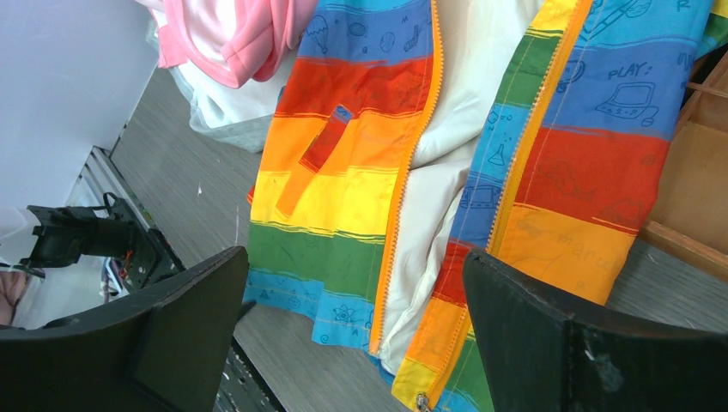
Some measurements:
State whether the wooden tray at (x=686, y=184) appears left or right of the gripper.
right
Are my fingertips within 0.3m of the orange zipper teeth at (x=392, y=222)? Answer yes or no.
yes
Depth reading at the wooden tray at (x=686, y=184)?
around 0.251m
